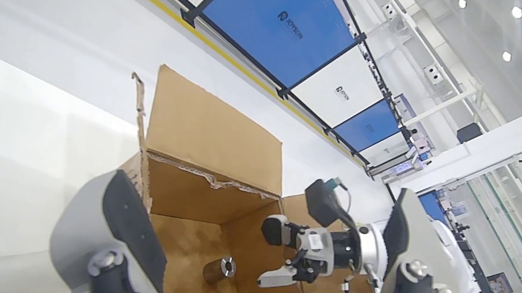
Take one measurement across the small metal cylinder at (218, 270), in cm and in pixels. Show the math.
True size ≈ 6.2 cm
Edge pixels: (203, 276), (234, 264)
Size in the image = √((234 - 203)² + (276 - 264)²) = 33 px
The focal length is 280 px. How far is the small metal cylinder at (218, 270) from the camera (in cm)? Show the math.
Distance from the camera = focal length × true size / size in the image = 280 × 6.2 / 33 = 52.6 cm
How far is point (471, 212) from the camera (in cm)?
550.6
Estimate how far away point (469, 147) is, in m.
4.671
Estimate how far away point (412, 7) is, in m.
5.560
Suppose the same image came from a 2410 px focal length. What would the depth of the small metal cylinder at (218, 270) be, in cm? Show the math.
Distance from the camera = focal length × true size / size in the image = 2410 × 6.2 / 33 = 452.8 cm
